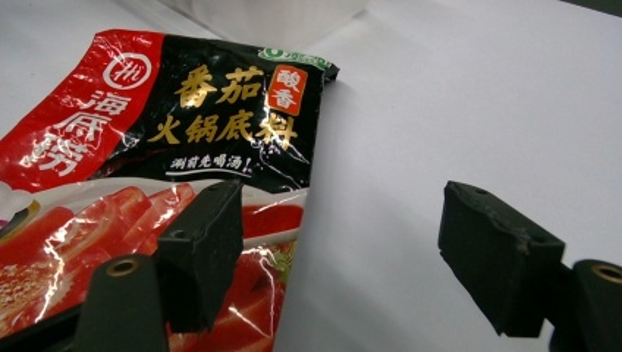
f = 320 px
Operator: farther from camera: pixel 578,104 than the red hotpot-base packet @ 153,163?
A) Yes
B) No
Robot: A
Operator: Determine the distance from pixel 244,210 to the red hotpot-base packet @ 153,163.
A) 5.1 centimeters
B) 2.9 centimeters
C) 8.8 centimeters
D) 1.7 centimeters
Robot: A
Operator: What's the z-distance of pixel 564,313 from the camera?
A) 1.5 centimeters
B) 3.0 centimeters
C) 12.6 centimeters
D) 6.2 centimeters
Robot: D
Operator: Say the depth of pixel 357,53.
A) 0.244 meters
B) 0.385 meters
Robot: A
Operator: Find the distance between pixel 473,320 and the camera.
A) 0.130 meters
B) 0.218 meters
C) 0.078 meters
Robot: A
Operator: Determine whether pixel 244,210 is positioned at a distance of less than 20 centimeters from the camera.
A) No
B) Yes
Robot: B
